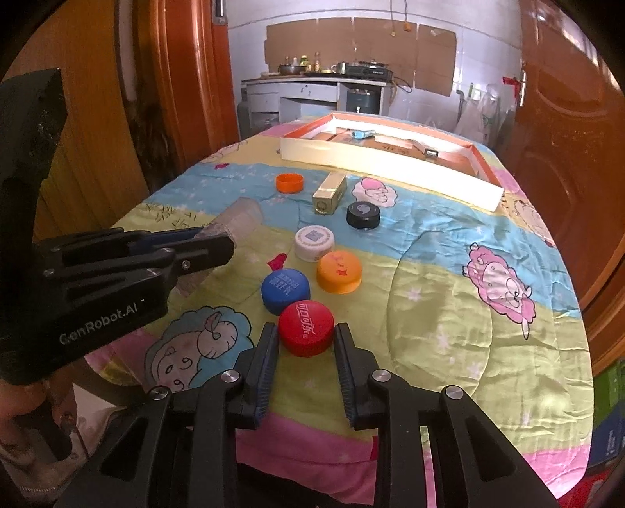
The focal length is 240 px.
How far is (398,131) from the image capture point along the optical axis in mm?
403

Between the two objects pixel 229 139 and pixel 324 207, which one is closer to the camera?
pixel 324 207

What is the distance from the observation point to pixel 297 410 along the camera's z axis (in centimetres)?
10.2

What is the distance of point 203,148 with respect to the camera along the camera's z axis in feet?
1.11

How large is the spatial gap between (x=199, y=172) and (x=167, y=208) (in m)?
0.09

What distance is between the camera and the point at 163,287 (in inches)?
3.16

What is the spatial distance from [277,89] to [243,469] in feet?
6.97

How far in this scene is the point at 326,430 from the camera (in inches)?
3.72

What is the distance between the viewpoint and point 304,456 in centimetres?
8.6

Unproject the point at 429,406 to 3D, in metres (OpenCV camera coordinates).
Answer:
(0.039, 0.044, 0.061)

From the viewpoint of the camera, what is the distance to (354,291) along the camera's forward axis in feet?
0.51

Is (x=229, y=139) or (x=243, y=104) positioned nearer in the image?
(x=229, y=139)

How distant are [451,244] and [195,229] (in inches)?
8.07

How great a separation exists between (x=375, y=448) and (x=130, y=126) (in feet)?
1.37

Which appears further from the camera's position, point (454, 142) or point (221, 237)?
point (454, 142)

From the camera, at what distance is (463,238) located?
19.0 cm

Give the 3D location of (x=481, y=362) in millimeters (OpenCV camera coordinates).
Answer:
(106, 58, 110)

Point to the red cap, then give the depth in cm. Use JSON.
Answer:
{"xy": [307, 328], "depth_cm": 11.9}
